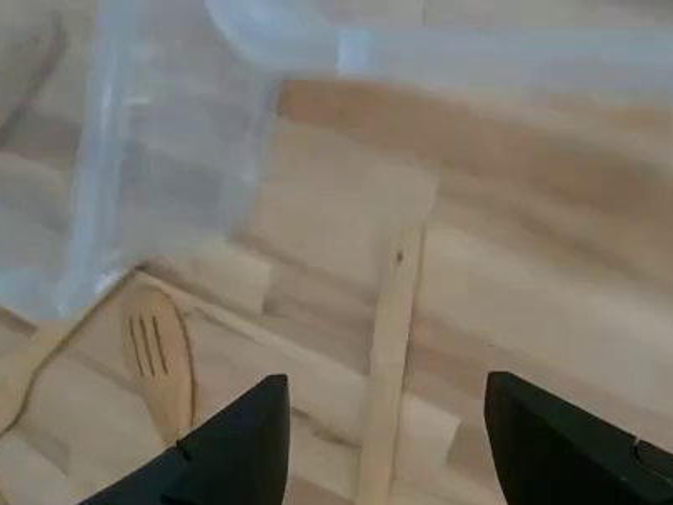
Question: What's the approach distance from the fingertips to the slotted spatula located at (388, 360)? Report lengths in mm. No need to be exact.
Answer: Approximately 191 millimetres.

Question: Are you pointing at the slotted spatula located at (388, 360) closely enough that the miss is under 50 millimetres? Yes or no?
Answer: no

